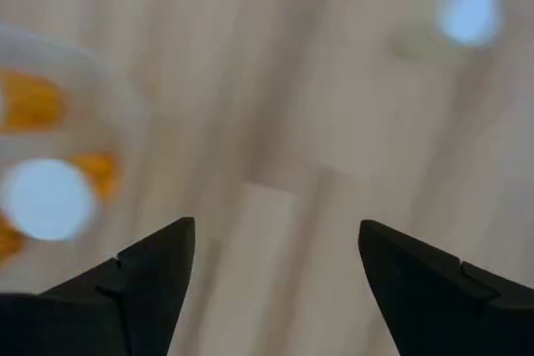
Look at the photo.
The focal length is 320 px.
Input: Which way is the white cap @ (46, 194) from the gripper, left or right?
Output: left
Input: Robot self-check: advance 3.8 inches in gripper direction; still short of the white cap @ (46, 194)?
Output: no
